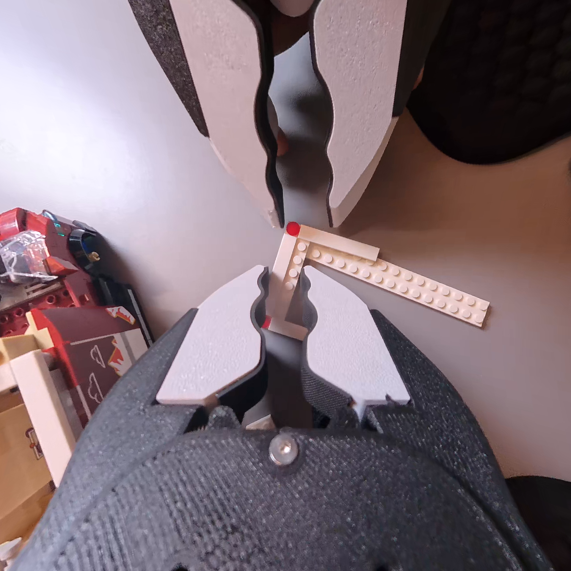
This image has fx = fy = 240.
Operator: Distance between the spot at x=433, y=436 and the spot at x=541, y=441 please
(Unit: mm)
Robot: The distance is about 161mm.
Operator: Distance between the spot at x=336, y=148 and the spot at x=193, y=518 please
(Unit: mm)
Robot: The distance is about 116mm.
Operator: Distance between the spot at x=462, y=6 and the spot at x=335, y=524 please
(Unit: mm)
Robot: The distance is about 245mm.
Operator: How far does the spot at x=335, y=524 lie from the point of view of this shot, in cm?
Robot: Maybe 4.0cm.
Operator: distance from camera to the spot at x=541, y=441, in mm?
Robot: Looks like 145mm.
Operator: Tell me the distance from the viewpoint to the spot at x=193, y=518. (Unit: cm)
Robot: It's about 4.1cm away.
